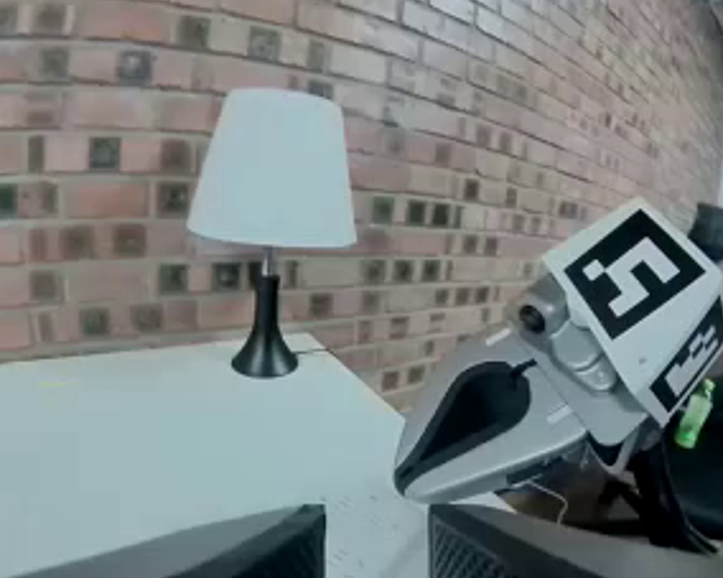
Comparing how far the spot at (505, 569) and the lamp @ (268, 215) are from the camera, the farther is the lamp @ (268, 215).
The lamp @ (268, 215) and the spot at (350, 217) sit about 116 mm from each other.
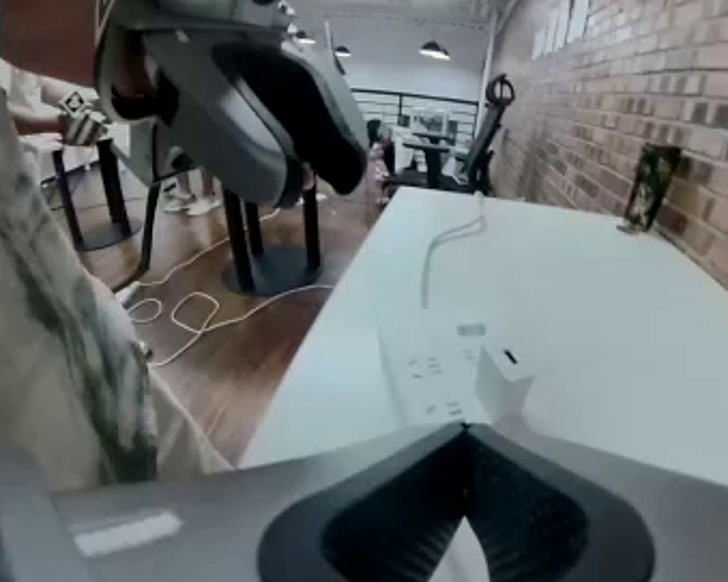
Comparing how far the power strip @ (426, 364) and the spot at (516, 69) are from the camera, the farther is the spot at (516, 69).
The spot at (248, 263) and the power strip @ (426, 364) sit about 1560 mm from each other.
